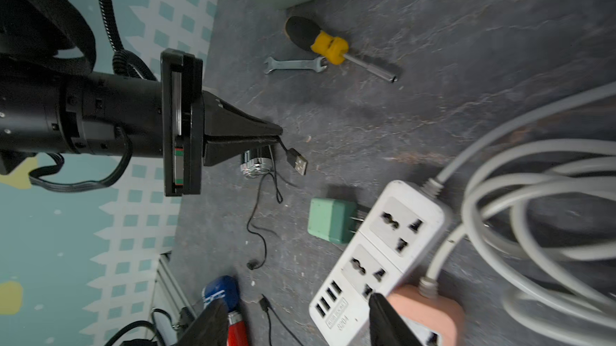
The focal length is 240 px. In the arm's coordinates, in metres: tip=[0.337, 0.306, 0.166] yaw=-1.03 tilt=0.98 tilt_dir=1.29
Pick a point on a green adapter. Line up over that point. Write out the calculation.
Green adapter: at (330, 221)
Where the gripper would land: (424, 274)
Gap right in the picture ≈ -0.078 m
Gap up in the picture ≈ 0.042 m
Picture right, in the arm's axes = (cos(yaw), sin(yaw)) = (cos(-1.03), sin(-1.03)) = (0.515, -0.857)
Picture up, in the arm's axes = (-sin(yaw), cos(yaw)) = (0.857, 0.515)
Move = gap right × picture right + gap up × picture up = -0.078 × (0.515, -0.857) + 0.042 × (0.857, 0.515) = (-0.004, 0.088) m
Target = tip + move = (0.337, 0.306) + (-0.004, 0.088) = (0.333, 0.394) m
Length of the move = √((-0.004)² + 0.088²) = 0.088 m
Lined up to begin with (within 0.02 m)? 0.088 ≥ 0.02, so no
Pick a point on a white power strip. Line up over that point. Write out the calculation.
White power strip: at (375, 264)
Where the gripper would land: (424, 274)
Gap right in the picture ≈ -0.029 m
Gap up in the picture ≈ 0.007 m
Picture right, in the arm's axes = (cos(yaw), sin(yaw)) = (cos(-1.03), sin(-1.03)) = (0.515, -0.857)
Picture up, in the arm's axes = (-sin(yaw), cos(yaw)) = (0.857, 0.515)
Move = gap right × picture right + gap up × picture up = -0.029 × (0.515, -0.857) + 0.007 × (0.857, 0.515) = (-0.009, 0.028) m
Target = tip + move = (0.337, 0.306) + (-0.009, 0.028) = (0.328, 0.334) m
Length of the move = √((-0.009)² + 0.028²) = 0.029 m
Lined up to begin with (within 0.02 m)? 0.029 ≥ 0.02, so no
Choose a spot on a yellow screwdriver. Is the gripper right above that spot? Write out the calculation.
Yellow screwdriver: at (329, 47)
Where the gripper would land: (424, 274)
Gap right in the picture ≈ -0.071 m
Gap up in the picture ≈ 0.224 m
Picture right, in the arm's axes = (cos(yaw), sin(yaw)) = (cos(-1.03), sin(-1.03)) = (0.515, -0.857)
Picture up, in the arm's axes = (-sin(yaw), cos(yaw)) = (0.857, 0.515)
Move = gap right × picture right + gap up × picture up = -0.071 × (0.515, -0.857) + 0.224 × (0.857, 0.515) = (0.155, 0.176) m
Target = tip + move = (0.337, 0.306) + (0.155, 0.176) = (0.492, 0.482) m
Length of the move = √(0.155² + 0.176²) = 0.235 m
Lined up (within 0.02 m)? 0.235 ≥ 0.02, so no
